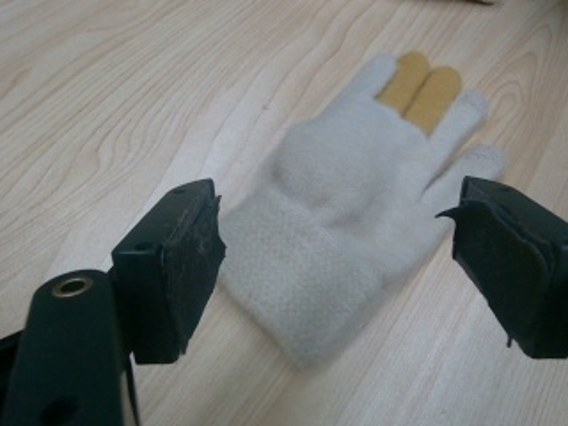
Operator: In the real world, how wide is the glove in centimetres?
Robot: 9.2 centimetres
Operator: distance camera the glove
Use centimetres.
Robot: 18.0 centimetres
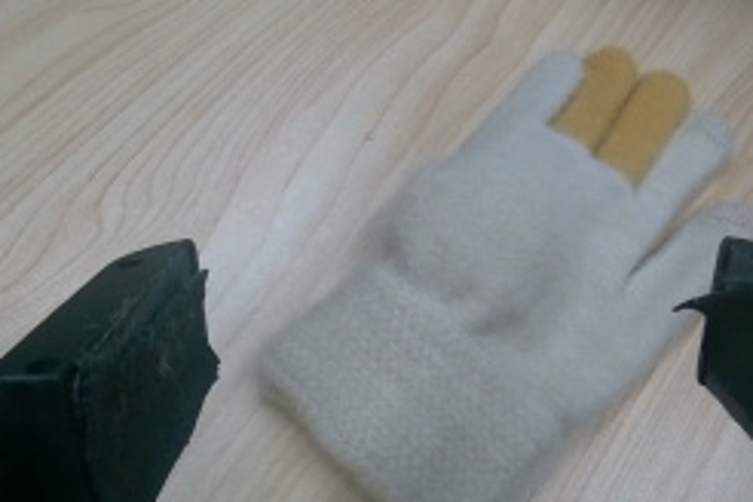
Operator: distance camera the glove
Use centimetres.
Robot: 19.1 centimetres
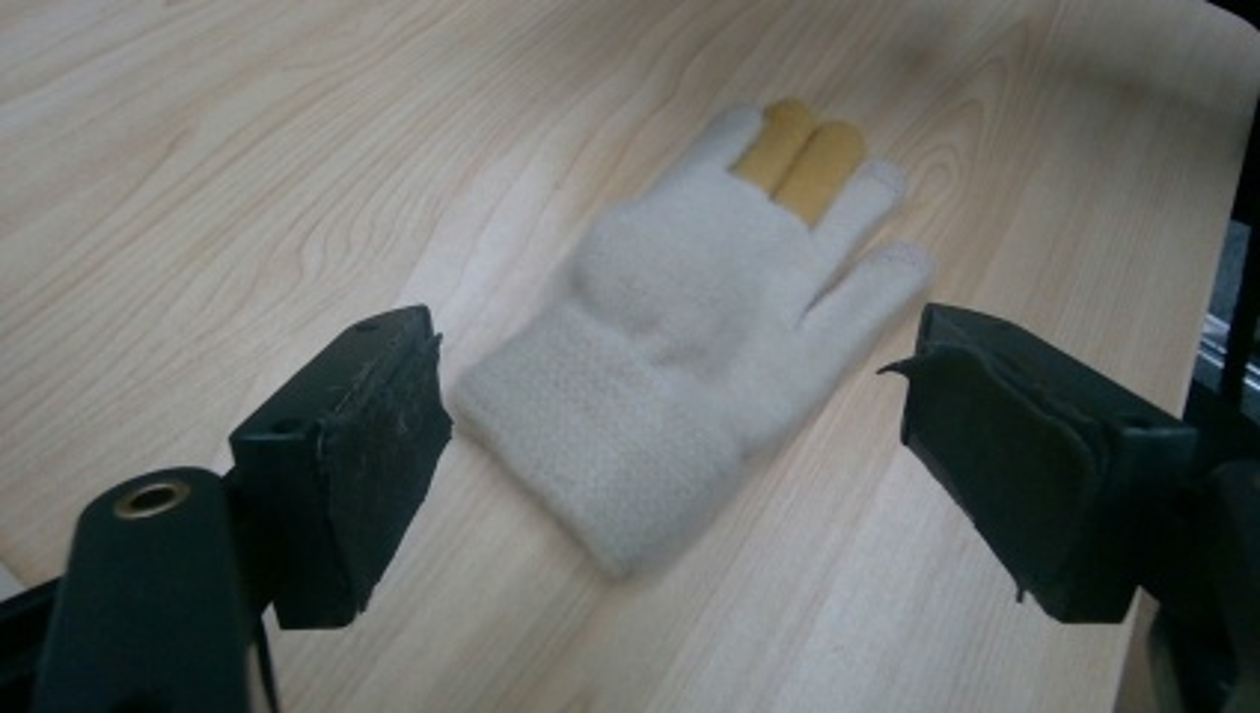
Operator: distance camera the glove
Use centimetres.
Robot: 20.0 centimetres
